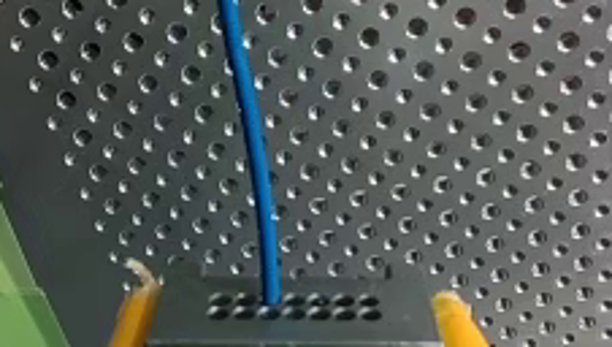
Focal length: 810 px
Q1. Say which is more distant from the camera: pixel (41, 342) or pixel (318, 161).
A1. pixel (41, 342)

Q2. I'm wondering how far pixel (548, 136) is from pixel (434, 248).
A2. 3 in

Q3. How far is pixel (551, 6) from where the picture was taken?
A3. 13 in

Q4. How far is it from pixel (551, 6) over to pixel (339, 52)?
A4. 3 in

Q5. As seen in the photo, which lies farther from the camera: pixel (434, 248) or pixel (339, 52)?
A5. pixel (434, 248)

Q6. What distance separates pixel (583, 136) from the camera?
A6. 15 in

Q7. From this vantage point, how far off is pixel (548, 136)?
A7. 15 in

Q8. What's the length of the vector from pixel (583, 136) to pixel (318, 161)?
A8. 5 in

